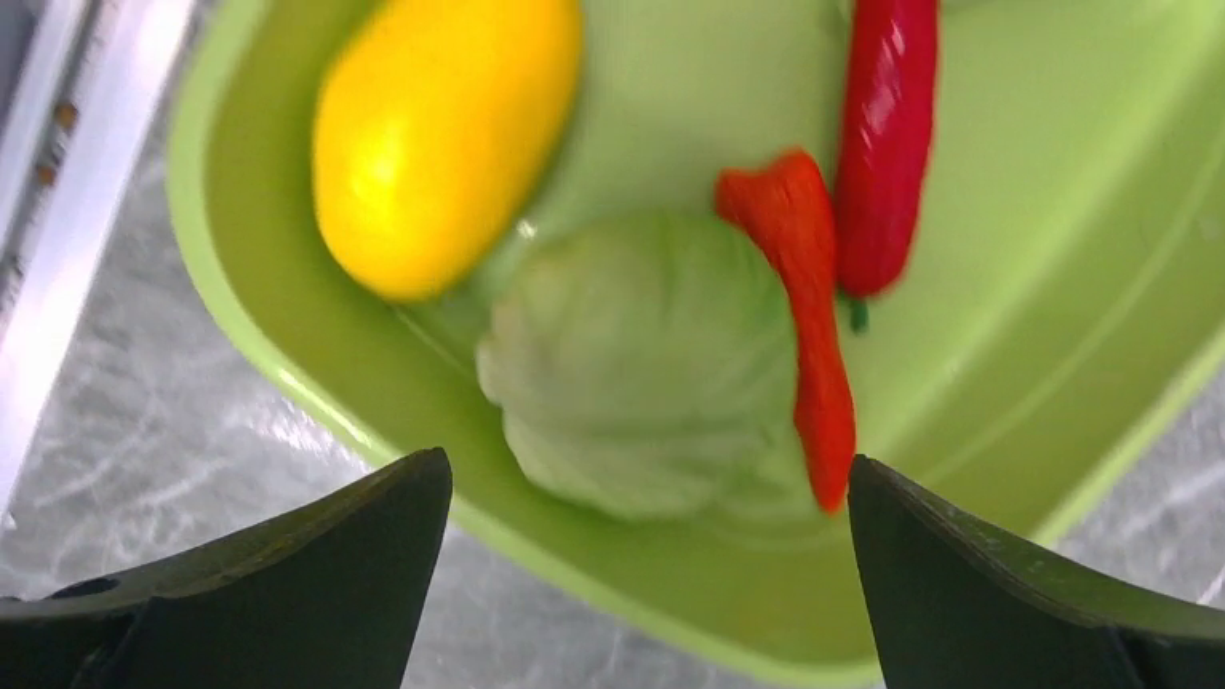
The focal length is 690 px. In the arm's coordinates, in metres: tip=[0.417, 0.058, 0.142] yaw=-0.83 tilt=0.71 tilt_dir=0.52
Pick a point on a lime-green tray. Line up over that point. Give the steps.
Lime-green tray: pixel (1142, 191)
Where the gripper would land: (626, 422)
Error right in the picture ≈ 0.209 m
Error up in the picture ≈ 0.072 m
Picture right, in the arm's axes = (cos(yaw), sin(yaw)) = (cos(-0.83), sin(-0.83)) = (0.675, -0.738)
Picture up, in the arm's axes = (-sin(yaw), cos(yaw)) = (0.738, 0.675)
Move = error right * picture right + error up * picture up = 0.209 * (0.675, -0.738) + 0.072 * (0.738, 0.675) = (0.194, -0.106) m
New position = tip + move = (0.417, 0.058) + (0.194, -0.106) = (0.611, -0.048) m
Distance to move = sqrt(0.194^2 + (-0.106)^2) = 0.221 m
Lined up already (within 0.02 m)? 0.221 >= 0.02, so no
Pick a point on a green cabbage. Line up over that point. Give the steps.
Green cabbage: pixel (637, 344)
Where the gripper would land: (626, 422)
Error right in the picture ≈ 0.003 m
Error up in the picture ≈ 0.021 m
Picture right, in the arm's axes = (cos(yaw), sin(yaw)) = (cos(-0.83), sin(-0.83)) = (0.675, -0.738)
Picture up, in the arm's axes = (-sin(yaw), cos(yaw)) = (0.738, 0.675)
Move = error right * picture right + error up * picture up = 0.003 * (0.675, -0.738) + 0.021 * (0.738, 0.675) = (0.018, 0.012) m
New position = tip + move = (0.417, 0.058) + (0.018, 0.012) = (0.435, 0.070) m
Distance to move = sqrt(0.018^2 + 0.012^2) = 0.022 m
Lined up already (within 0.02 m)? 0.022 >= 0.02, so no
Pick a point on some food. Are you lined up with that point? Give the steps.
Food: pixel (450, 87)
Where the gripper would land: (626, 422)
Error right in the picture ≈ -0.046 m
Error up in the picture ≈ 0.089 m
Picture right, in the arm's axes = (cos(yaw), sin(yaw)) = (cos(-0.83), sin(-0.83)) = (0.675, -0.738)
Picture up, in the arm's axes = (-sin(yaw), cos(yaw)) = (0.738, 0.675)
Move = error right * picture right + error up * picture up = -0.046 * (0.675, -0.738) + 0.089 * (0.738, 0.675) = (0.035, 0.094) m
New position = tip + move = (0.417, 0.058) + (0.035, 0.094) = (0.452, 0.152) m
Distance to move = sqrt(0.035^2 + 0.094^2) = 0.100 m
Lined up (within 0.02 m)? 0.100 >= 0.02, so no
